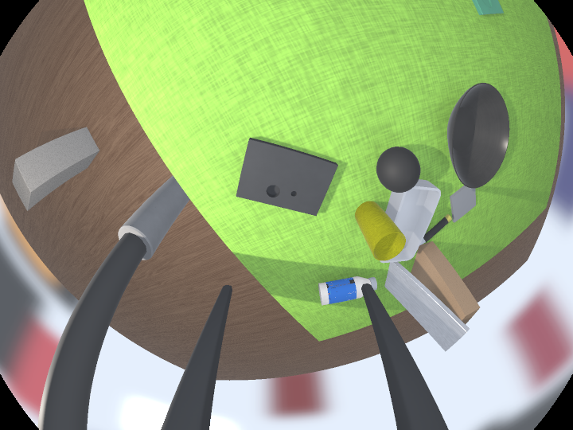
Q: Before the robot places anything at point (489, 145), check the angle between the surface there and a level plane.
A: 49 degrees.
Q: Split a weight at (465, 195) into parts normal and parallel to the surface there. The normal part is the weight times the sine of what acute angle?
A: 90 degrees.
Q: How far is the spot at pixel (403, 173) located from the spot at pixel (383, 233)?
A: 0.084 m.
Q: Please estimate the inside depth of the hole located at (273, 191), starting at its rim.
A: 0.009 m.
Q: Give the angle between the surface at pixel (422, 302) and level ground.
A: 71 degrees.
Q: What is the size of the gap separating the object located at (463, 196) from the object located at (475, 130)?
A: 0.062 m.
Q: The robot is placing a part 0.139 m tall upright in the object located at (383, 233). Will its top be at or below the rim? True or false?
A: False.
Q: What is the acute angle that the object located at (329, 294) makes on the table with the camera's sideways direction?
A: 9 degrees.
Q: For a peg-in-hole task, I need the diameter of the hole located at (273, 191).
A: 0.020 m.
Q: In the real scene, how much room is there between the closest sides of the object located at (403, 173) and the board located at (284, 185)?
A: 0.057 m.
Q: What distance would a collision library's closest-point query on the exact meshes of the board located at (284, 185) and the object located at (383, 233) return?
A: 0.067 m.
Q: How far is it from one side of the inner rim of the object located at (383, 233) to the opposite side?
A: 0.051 m.
